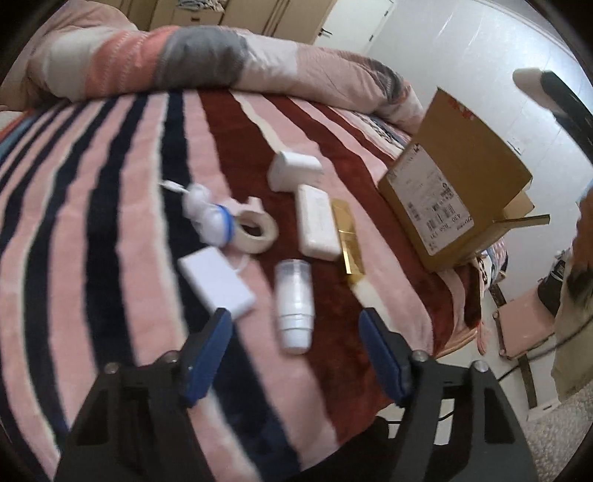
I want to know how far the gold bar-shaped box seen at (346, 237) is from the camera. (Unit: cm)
It's about 21cm away.
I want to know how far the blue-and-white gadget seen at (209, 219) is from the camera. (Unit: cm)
It's about 15cm away.
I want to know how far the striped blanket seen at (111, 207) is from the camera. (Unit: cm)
It's about 14cm away.
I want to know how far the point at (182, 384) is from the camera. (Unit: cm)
It's about 6cm away.
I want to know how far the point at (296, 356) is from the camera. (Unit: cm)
It's about 14cm away.
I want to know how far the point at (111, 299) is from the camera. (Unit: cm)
It's about 11cm away.
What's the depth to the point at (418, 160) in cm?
Its depth is about 24cm.
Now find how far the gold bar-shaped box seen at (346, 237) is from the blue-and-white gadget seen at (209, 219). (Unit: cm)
12cm or so.
